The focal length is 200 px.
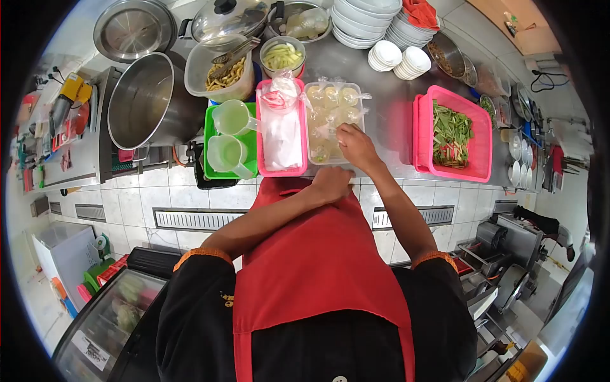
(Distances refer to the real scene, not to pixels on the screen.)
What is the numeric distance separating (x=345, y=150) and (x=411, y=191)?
1406 millimetres

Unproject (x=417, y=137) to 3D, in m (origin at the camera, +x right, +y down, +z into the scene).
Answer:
(0.380, -0.208, 0.563)

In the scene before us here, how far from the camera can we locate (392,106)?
58.3 cm

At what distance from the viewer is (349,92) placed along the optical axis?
0.498 metres

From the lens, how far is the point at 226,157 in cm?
56.5

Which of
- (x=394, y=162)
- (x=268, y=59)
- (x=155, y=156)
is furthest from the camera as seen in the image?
(x=155, y=156)

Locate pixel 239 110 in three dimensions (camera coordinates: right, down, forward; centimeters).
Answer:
(-19.8, -26.4, 51.6)

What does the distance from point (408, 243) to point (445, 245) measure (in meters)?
2.010

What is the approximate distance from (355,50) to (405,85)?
223mm

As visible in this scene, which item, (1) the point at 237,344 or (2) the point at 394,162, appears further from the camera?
(2) the point at 394,162

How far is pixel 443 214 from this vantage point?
170.9cm

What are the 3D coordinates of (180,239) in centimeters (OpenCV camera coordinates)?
(-118.6, 38.7, 155.0)

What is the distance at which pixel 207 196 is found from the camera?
4.825ft

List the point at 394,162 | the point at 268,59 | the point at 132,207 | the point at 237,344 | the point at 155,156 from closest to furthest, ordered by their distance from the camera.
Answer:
the point at 237,344
the point at 268,59
the point at 394,162
the point at 155,156
the point at 132,207

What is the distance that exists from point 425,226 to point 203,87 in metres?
0.681

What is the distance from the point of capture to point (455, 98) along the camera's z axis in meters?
0.463

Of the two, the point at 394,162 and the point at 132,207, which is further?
the point at 132,207

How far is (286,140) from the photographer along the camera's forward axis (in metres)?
0.563

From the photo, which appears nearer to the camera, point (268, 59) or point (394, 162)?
point (268, 59)

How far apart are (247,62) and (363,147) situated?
13.14 inches

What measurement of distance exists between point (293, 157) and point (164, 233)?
175.2 cm

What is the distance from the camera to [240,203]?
1522 millimetres

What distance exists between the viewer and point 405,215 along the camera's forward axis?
15.20 inches
